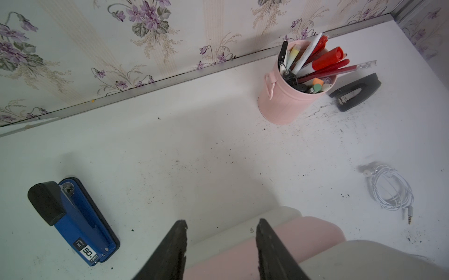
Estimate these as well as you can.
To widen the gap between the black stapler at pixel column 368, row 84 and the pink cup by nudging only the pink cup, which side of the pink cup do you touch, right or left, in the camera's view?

right

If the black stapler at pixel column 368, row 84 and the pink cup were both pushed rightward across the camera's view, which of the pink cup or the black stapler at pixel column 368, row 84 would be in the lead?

the black stapler

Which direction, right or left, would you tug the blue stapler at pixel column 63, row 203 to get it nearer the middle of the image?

right

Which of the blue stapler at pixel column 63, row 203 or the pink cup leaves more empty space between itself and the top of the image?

the blue stapler

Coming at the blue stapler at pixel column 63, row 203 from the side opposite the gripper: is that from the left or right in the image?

left

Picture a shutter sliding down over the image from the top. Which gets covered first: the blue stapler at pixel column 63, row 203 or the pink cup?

the pink cup

